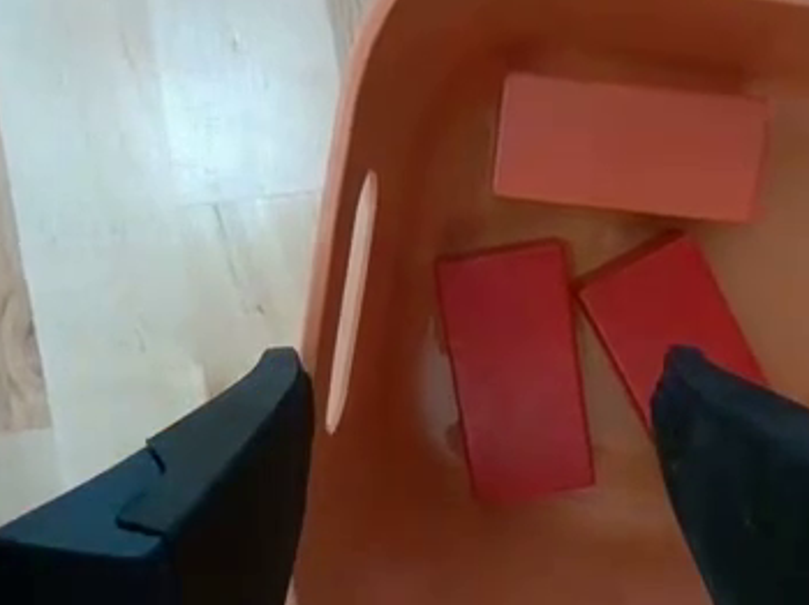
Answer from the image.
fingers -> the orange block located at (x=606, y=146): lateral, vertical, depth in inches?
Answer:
1.4 inches right, 0.8 inches up and 3.1 inches forward in the gripper frame.
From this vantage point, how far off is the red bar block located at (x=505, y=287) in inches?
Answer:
I'd estimate 7.3 inches.
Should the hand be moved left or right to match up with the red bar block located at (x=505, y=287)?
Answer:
Right, no doubt.
